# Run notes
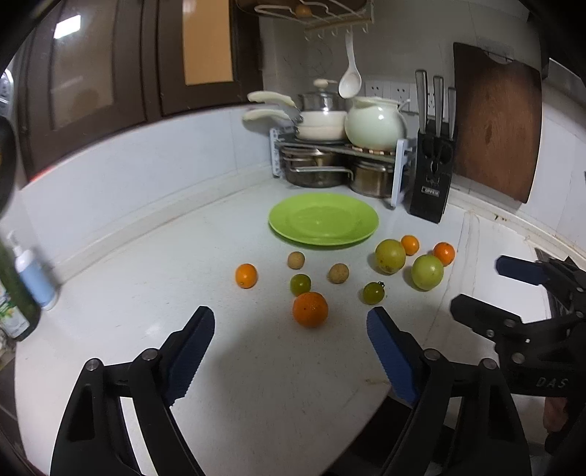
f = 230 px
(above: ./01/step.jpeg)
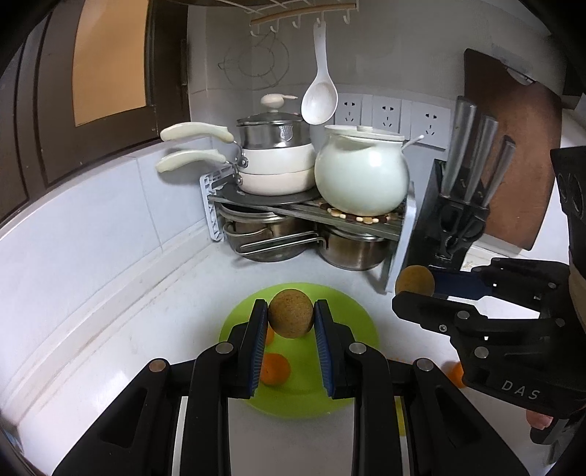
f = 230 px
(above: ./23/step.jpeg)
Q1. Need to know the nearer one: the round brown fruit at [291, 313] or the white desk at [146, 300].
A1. The round brown fruit is nearer the lens.

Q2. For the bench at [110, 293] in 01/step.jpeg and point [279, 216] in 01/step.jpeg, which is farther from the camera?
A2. Point [279, 216] in 01/step.jpeg, by depth.

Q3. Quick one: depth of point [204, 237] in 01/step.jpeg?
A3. Roughly 0.437 m.

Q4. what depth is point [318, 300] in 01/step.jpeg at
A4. 0.246 m or so.

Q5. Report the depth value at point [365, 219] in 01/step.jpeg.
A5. I'd estimate 0.435 m.

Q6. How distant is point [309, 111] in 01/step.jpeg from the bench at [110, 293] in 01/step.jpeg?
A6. 0.632 m

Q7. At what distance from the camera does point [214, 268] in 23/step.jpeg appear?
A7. That's 0.442 m.

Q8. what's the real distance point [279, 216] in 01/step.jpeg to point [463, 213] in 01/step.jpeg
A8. Looks like 0.500 m.

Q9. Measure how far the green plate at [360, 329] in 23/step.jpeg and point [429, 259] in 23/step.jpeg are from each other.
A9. The distance is about 0.160 m.

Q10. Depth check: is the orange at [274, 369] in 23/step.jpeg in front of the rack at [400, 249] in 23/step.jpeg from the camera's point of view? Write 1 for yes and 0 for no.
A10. 1

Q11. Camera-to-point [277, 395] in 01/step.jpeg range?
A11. It's about 0.187 m away.

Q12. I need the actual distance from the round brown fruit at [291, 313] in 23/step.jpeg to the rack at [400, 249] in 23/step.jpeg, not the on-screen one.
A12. About 0.250 m.

